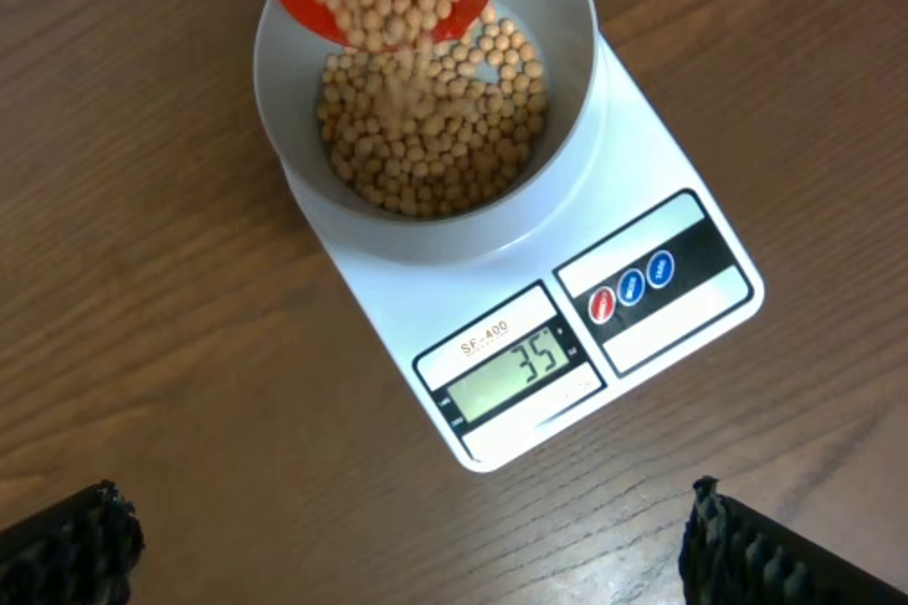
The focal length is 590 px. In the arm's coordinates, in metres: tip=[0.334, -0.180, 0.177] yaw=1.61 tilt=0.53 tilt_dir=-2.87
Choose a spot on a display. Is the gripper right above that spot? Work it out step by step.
Display: at (510, 373)
Spot straight below the gripper: (460, 421)
Gap right in the image ~ 0.022 m
Gap up in the image ~ 0.021 m
Image right, in the arm's axes = (cos(yaw), sin(yaw)) = (cos(1.61), sin(1.61)) = (-0.039, 0.999)
Image up, in the arm's axes = (-sin(yaw), cos(yaw)) = (-0.999, -0.039)
Move = gap right * image right + gap up * image up = 0.022 * (-0.039, 0.999) + 0.021 * (-0.999, -0.039) = (-0.022, 0.021) m
Goal = tip + move = (0.334, -0.180) + (-0.022, 0.021) = (0.312, -0.159) m
Distance to move = sqrt((-0.022)**2 + 0.021**2) = 0.030 m
Lined up (within 0.02 m)? 0.030 >= 0.02, so no
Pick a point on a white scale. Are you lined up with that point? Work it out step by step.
White scale: at (526, 330)
Spot straight below the gripper: (460, 421)
Gap right in the image ~ 0.029 m
Gap up in the image ~ 0.040 m
Image right, in the arm's axes = (cos(yaw), sin(yaw)) = (cos(1.61), sin(1.61)) = (-0.039, 0.999)
Image up, in the arm's axes = (-sin(yaw), cos(yaw)) = (-0.999, -0.039)
Move = gap right * image right + gap up * image up = 0.029 * (-0.039, 0.999) + 0.040 * (-0.999, -0.039) = (-0.041, 0.027) m
Goal = tip + move = (0.334, -0.180) + (-0.041, 0.027) = (0.293, -0.153) m
Distance to move = sqrt((-0.041)**2 + 0.027**2) = 0.049 m
Lined up (within 0.02 m)? 0.049 >= 0.02, so no
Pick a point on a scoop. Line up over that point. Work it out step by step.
Scoop: at (323, 26)
Spot straight below the gripper: (460, 421)
Gap right in the image ~ -0.038 m
Gap up in the image ~ 0.130 m
Image right, in the arm's axes = (cos(yaw), sin(yaw)) = (cos(1.61), sin(1.61)) = (-0.039, 0.999)
Image up, in the arm's axes = (-sin(yaw), cos(yaw)) = (-0.999, -0.039)
Move = gap right * image right + gap up * image up = -0.038 * (-0.039, 0.999) + 0.130 * (-0.999, -0.039) = (-0.128, -0.043) m
Goal = tip + move = (0.334, -0.180) + (-0.128, -0.043) = (0.206, -0.223) m
Distance to move = sqrt((-0.128)**2 + (-0.043)**2) = 0.135 m
Lined up before the move (within 0.02 m)? 0.135 >= 0.02, so no
